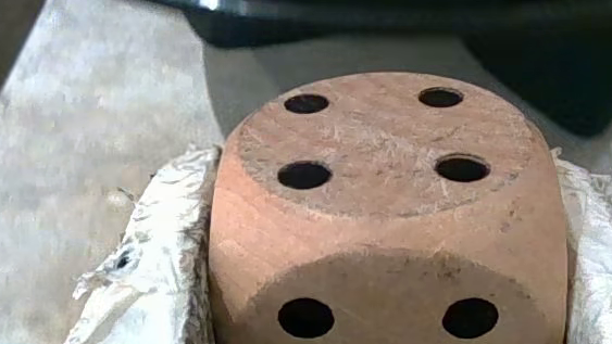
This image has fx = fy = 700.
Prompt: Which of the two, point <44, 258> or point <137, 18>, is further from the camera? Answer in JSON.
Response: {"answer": "point <137, 18>"}

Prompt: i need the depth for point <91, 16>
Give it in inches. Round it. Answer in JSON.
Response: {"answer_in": 43}

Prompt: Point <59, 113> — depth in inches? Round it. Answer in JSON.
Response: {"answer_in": 38}

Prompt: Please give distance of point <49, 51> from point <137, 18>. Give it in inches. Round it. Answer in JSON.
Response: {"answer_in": 5}

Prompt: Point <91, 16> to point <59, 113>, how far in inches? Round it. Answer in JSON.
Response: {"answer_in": 7}

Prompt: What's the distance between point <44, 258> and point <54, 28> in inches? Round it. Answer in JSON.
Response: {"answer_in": 16}

